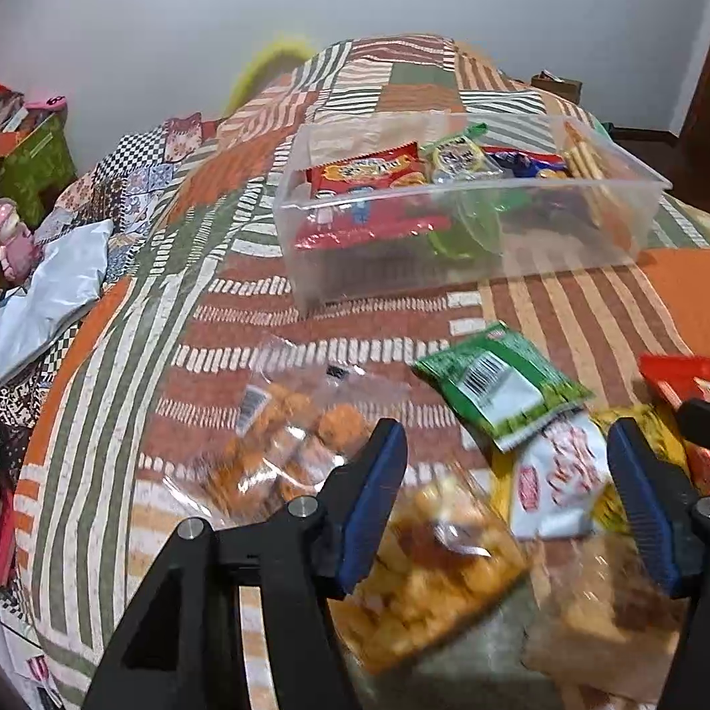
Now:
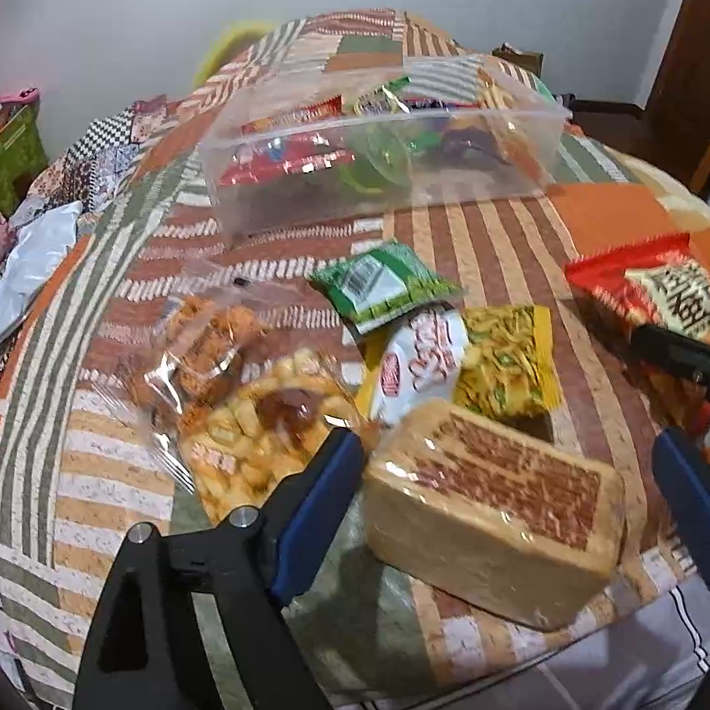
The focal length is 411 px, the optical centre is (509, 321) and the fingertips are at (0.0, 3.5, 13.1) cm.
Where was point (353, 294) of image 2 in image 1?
[473, 393]
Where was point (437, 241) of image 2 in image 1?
[543, 323]
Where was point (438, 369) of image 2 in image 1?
[581, 484]
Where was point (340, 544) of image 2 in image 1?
[486, 656]
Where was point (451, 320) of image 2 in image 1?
[586, 428]
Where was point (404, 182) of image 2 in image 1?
[497, 249]
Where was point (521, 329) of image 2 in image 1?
[652, 434]
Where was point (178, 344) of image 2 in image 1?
[273, 450]
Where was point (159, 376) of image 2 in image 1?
[256, 487]
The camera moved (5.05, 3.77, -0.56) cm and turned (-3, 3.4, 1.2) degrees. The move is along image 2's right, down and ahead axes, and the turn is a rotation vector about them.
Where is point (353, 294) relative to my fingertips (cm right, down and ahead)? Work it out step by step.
Same point in image 1: (473, 393)
Lens distortion: too large to triangulate
Estimated depth ≈ 19.3 cm
Right of the camera ≈ -7.7 cm
Down from the camera ≈ -1.4 cm
Offset = (right, down, depth) − fingertips = (-7.7, -1.4, 19.3) − (0.0, 3.5, 13.1) = (-7.7, -4.9, 6.2) cm
Between the fingers? no
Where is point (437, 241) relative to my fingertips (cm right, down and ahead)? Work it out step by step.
Same point in image 1: (543, 323)
Lens distortion: small
Without the rotation = (543, 323) rotated by (3, -3.4, -1.2) degrees = (518, 301)
Shift in x = 518 − 437 = 81 px
Pixels from centre = 518 − 509 = 9 px
Depth = (focal length × move right − pixels from centre × move ahead) / shift = (411 × 5.05 − 9 × (-0.56)) / 81 = (2075.55 − (-5.04)) / 81 = 2080.59 / 81 = 25.7 cm
Right of the camera ≈ -4.7 cm
Down from the camera ≈ -5.2 cm
Offset = (right, down, depth) − fingertips = (-4.7, -5.2, 25.7) − (0.0, 3.5, 13.1) = (-4.7, -8.7, 12.6) cm
Between the fingers? no
